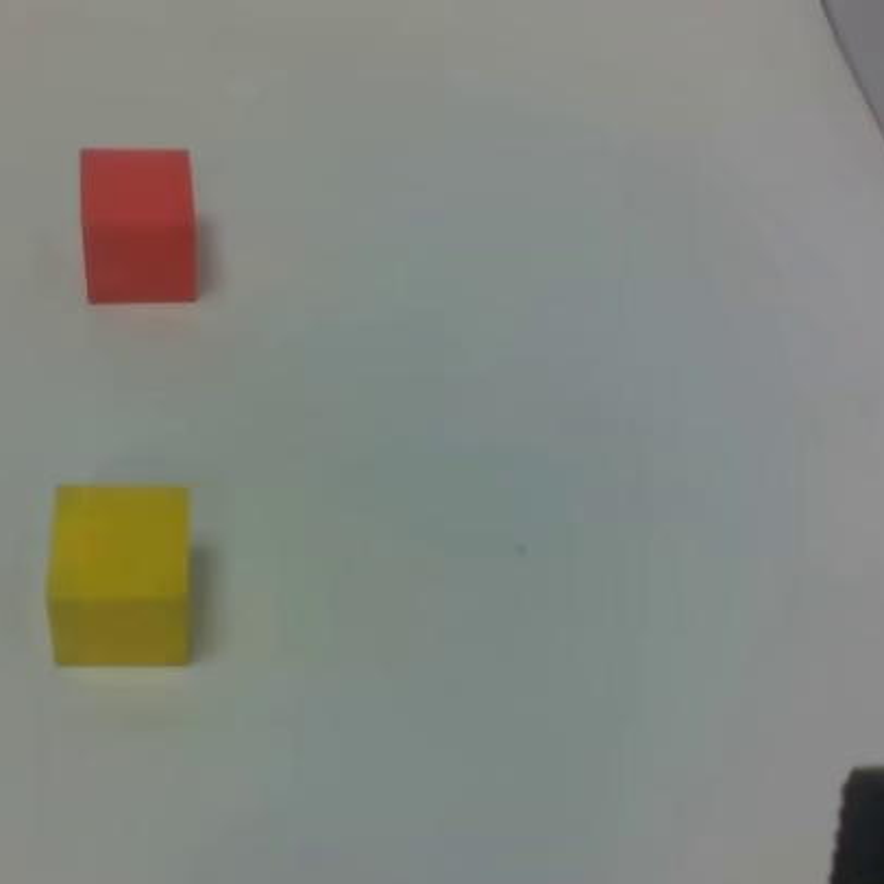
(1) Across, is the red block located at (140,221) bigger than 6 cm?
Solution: no
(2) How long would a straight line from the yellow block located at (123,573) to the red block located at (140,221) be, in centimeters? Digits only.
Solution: 15.4
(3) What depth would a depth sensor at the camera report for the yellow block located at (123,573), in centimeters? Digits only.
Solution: 38.3
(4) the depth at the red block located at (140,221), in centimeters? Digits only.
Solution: 47.6
